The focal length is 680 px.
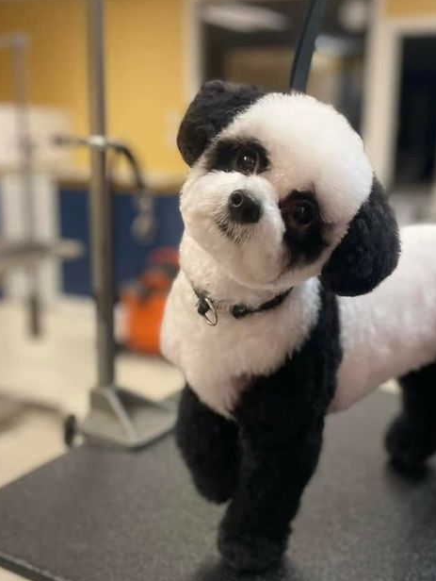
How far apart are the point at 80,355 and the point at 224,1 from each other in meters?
2.17

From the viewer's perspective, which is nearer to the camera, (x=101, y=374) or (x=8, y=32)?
(x=101, y=374)

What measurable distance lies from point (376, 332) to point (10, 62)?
14.6 feet

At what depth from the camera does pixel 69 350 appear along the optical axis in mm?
3262

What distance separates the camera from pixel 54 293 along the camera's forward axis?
13.0ft

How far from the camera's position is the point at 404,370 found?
785 mm

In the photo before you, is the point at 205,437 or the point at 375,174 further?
the point at 205,437

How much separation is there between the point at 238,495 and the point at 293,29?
4.27 m

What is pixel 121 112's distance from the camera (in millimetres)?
4190

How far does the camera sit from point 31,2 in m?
1.95

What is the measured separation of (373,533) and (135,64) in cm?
372

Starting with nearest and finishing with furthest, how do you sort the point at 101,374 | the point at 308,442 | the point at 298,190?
the point at 298,190, the point at 308,442, the point at 101,374

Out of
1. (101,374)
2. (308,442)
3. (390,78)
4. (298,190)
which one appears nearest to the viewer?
(298,190)

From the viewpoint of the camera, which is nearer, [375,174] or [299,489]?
[375,174]

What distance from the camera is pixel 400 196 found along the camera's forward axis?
10.9ft

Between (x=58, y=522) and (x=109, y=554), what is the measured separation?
0.31 feet

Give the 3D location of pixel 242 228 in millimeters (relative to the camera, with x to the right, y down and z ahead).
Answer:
(19, -47, 521)

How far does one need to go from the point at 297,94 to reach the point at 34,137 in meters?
2.64

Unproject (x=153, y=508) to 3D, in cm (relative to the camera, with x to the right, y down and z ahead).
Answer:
(-8, 27, 86)

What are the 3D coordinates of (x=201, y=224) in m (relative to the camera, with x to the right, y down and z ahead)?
(-0.01, -0.05, 0.54)

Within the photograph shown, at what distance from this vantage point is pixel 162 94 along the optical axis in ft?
13.4

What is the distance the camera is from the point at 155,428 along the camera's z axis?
3.43 ft

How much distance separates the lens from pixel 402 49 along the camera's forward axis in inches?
143
